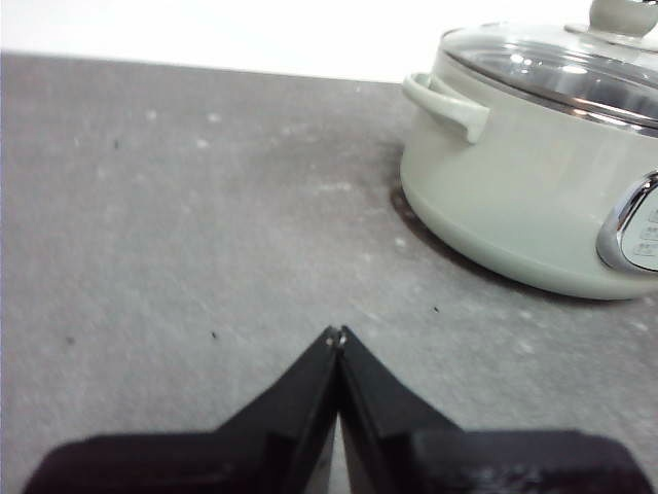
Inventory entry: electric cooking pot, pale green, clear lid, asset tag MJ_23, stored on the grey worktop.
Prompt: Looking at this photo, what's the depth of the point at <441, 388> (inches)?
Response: around 10.4 inches

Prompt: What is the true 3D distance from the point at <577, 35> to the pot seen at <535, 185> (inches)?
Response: around 5.0 inches

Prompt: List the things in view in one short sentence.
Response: A pale green electric pot with a clear lid sits on a grey speckled surface, with dark gripper fingers at the bottom edge.

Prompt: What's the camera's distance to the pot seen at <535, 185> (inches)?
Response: around 11.5 inches

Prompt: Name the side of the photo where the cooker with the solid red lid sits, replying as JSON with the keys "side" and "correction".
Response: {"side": "right", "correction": "The lid is not solid red; it is clear with a metal rim."}

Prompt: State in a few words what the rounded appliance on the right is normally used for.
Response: Cooking food

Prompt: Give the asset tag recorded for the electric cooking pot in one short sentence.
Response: The asset tag recorded for the electric cooking pot is MJ_23.

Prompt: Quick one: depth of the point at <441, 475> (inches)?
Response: around 2.0 inches

